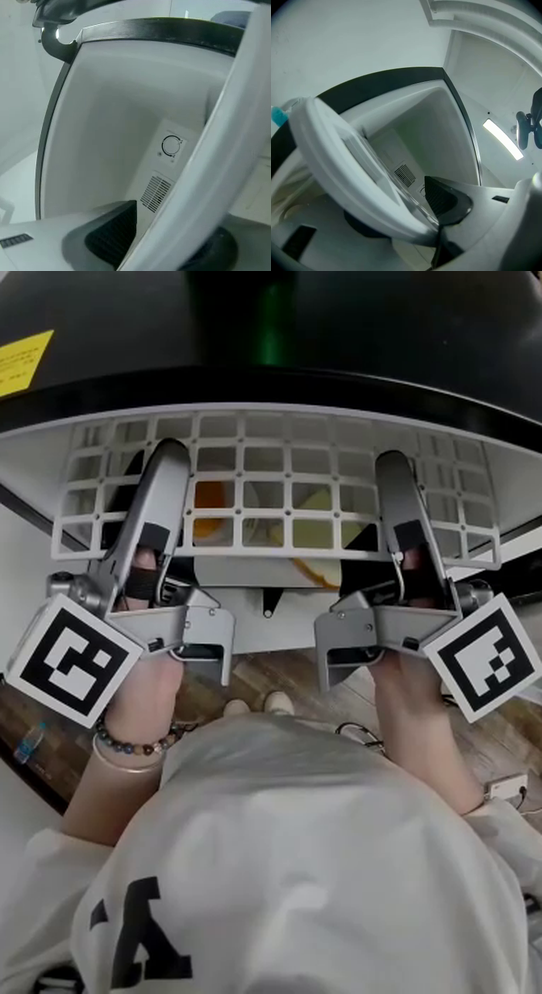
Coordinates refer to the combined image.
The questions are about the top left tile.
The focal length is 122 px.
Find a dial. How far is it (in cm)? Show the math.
Pixel: (173, 147)
Endpoints: (166, 155), (176, 135)
Span in pixels = √((176 - 166)² + (155 - 135)²) = 22 px
True span ≈ 4.6 cm
Distance = focal length × true span / span in pixels = 122 × 4.6 / 22 = 25.5 cm
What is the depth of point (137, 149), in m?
0.25
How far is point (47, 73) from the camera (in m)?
1.40
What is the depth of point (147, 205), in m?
0.28
